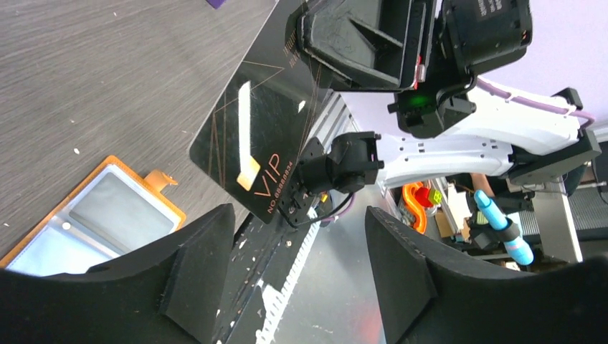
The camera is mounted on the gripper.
Tell me the distance from the viewpoint to point (63, 231).
1) 36 centimeters
2) 26 centimeters
=> 2
Is point (140, 185) less than 10 centimeters away from where the picture was taken?
1) No
2) Yes
=> 1
Find the real distance, not the image one, between point (513, 141) and point (211, 268).
1) 85 centimeters
2) 42 centimeters
3) 21 centimeters
=> 2
Depth reading at point (513, 141)?
1) 40 centimeters
2) 21 centimeters
=> 1
what is distance between point (140, 185) and point (258, 231)
1) 18 centimeters
2) 31 centimeters
=> 1
Which is at a greater distance from the camera, point (211, 268) or point (115, 181)?
1) point (115, 181)
2) point (211, 268)
=> 1
